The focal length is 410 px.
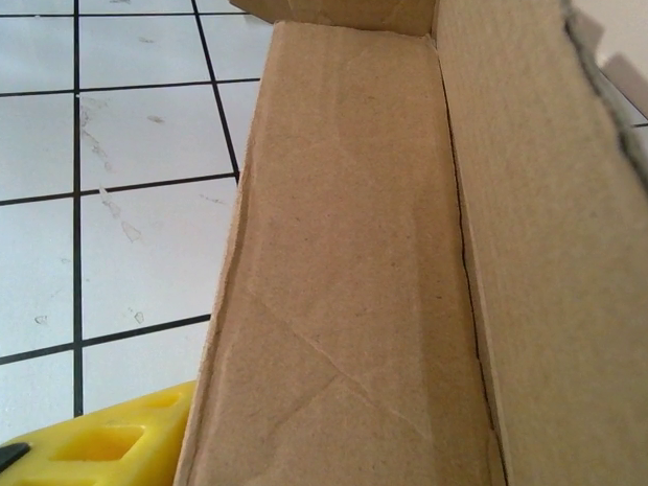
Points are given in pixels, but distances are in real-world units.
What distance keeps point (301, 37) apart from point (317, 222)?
0.200ft

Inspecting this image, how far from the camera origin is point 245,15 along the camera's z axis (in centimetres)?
39.2

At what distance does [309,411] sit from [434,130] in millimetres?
69

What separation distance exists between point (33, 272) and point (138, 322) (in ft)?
0.216

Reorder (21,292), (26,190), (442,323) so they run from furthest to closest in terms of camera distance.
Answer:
(26,190) → (21,292) → (442,323)

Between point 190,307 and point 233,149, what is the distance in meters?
0.124

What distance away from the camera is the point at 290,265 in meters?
0.077

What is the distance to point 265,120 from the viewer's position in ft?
0.317

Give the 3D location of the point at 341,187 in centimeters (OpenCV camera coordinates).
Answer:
(0.4, -1.2, 8.8)

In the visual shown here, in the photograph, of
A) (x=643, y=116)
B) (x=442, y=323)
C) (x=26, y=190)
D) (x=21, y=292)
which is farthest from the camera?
(x=643, y=116)

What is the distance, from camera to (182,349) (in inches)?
8.39

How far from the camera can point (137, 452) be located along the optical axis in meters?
0.062

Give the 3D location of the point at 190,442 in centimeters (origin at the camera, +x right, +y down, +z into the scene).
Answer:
(-2.0, 2.9, 6.0)

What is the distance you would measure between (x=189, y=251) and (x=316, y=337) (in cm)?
19.3

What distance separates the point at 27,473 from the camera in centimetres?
5.7

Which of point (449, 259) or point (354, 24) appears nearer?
point (449, 259)

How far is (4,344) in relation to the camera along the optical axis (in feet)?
0.658

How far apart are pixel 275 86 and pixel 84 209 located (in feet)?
0.656

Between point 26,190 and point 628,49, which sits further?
point 628,49

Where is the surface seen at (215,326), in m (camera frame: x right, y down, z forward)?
(-0.018, 0.014, 0.070)

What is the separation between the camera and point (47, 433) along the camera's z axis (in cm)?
6.7

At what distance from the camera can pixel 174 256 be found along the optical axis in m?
0.242

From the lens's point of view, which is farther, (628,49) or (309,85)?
(628,49)
